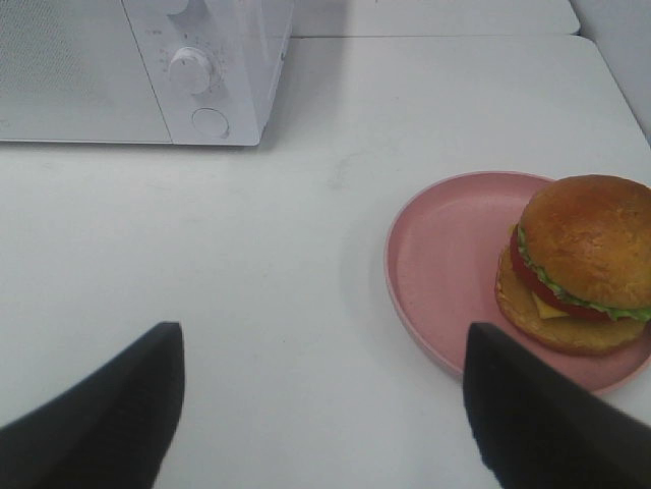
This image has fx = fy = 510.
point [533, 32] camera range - 26.8 inches
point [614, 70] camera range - 24.0 inches
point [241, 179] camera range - 20.3 inches
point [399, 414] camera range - 13.7 inches
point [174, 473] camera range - 13.0 inches
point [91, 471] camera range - 2.8 inches
